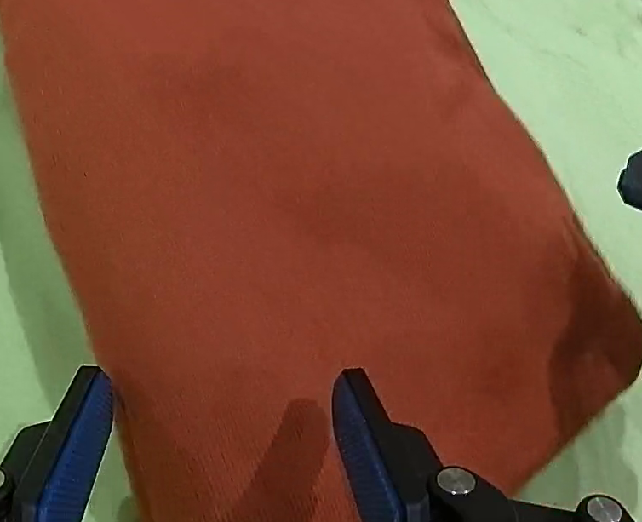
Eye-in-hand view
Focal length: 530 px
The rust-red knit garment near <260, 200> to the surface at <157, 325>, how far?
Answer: approx. 5.2 centimeters
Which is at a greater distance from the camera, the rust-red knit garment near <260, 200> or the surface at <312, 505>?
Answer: the rust-red knit garment near <260, 200>
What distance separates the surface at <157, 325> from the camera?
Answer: approx. 12.9 centimeters
